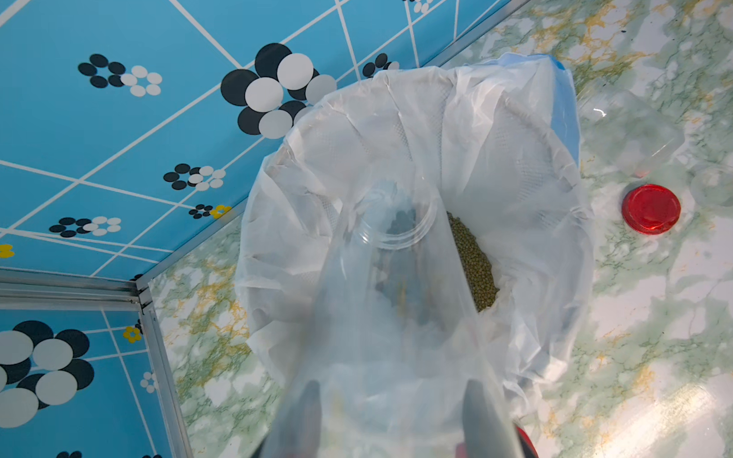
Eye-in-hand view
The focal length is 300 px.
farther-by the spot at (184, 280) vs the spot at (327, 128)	31 centimeters.
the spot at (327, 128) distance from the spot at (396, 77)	7 centimeters.
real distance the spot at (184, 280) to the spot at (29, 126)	29 centimeters.
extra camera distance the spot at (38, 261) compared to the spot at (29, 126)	13 centimeters.
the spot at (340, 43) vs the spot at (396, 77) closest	The spot at (396, 77).
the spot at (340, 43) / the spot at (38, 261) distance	55 centimeters.
